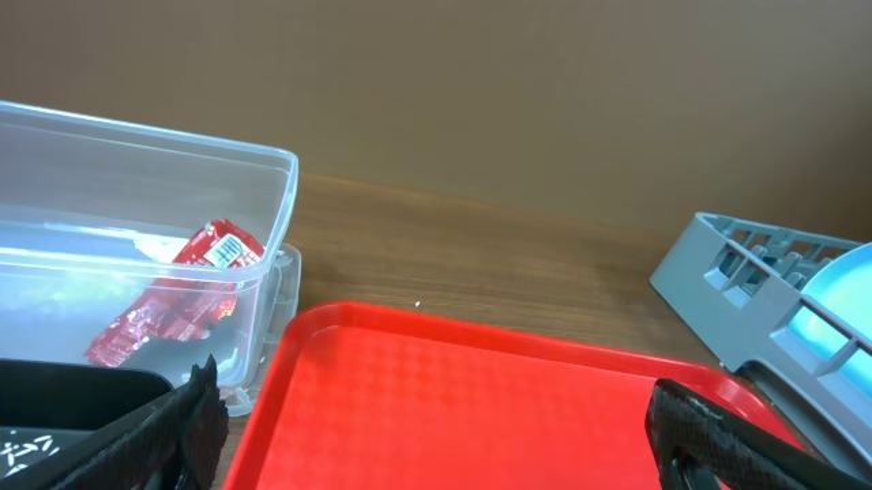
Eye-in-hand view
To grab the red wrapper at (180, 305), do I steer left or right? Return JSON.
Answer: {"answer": "left"}
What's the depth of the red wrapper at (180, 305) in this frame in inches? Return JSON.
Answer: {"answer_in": 8.9}
